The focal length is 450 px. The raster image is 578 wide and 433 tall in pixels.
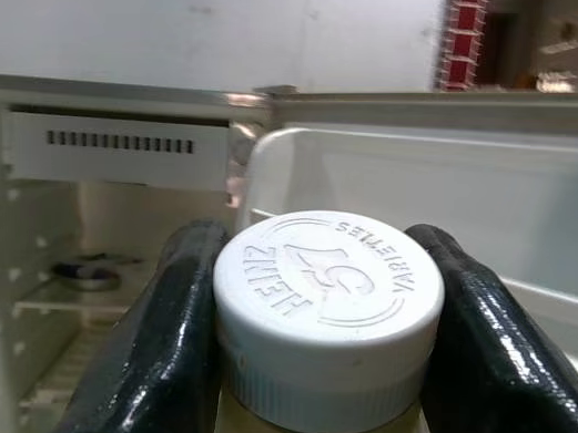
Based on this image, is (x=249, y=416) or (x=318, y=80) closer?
(x=249, y=416)

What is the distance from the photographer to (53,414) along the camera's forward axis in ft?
2.294

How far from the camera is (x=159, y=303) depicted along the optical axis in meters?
0.064

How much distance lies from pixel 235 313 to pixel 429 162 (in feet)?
1.122

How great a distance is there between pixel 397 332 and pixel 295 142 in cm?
40.3

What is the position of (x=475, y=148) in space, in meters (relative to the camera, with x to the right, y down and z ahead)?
(0.144, -0.052, 0.347)

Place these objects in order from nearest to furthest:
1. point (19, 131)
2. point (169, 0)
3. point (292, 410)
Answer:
1. point (292, 410)
2. point (19, 131)
3. point (169, 0)

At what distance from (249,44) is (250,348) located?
930 mm

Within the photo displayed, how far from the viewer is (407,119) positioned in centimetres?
38.8

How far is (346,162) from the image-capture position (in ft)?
1.436

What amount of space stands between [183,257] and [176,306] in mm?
13

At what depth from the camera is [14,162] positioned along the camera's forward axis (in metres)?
0.619

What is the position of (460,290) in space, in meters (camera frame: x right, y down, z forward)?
(0.027, 0.012, 0.070)

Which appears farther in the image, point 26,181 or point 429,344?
point 26,181

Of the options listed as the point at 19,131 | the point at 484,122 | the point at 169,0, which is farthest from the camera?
the point at 169,0

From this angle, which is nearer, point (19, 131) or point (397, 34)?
point (19, 131)

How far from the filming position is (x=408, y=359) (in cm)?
6.5

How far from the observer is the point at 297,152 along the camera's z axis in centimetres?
45.6

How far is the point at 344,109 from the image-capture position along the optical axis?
0.436 meters

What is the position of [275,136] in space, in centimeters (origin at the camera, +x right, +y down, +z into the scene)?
(-1.3, -7.9, 44.4)

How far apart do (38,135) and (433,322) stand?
0.667m

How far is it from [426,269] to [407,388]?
0.061 feet

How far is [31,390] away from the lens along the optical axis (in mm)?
716
